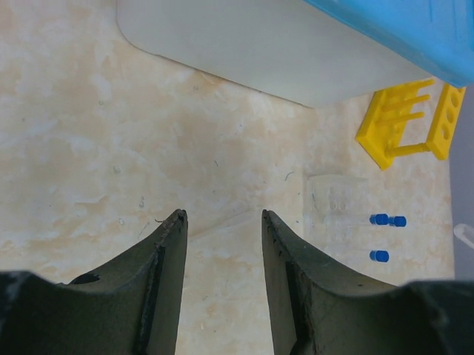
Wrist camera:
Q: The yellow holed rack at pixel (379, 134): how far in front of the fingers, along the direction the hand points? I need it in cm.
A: 28.0 cm
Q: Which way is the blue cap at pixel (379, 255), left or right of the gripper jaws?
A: right
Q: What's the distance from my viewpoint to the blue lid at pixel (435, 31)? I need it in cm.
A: 24.1 cm
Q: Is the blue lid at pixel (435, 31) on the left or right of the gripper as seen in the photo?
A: right
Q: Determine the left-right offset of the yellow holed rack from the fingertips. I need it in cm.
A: right by 23.5 cm
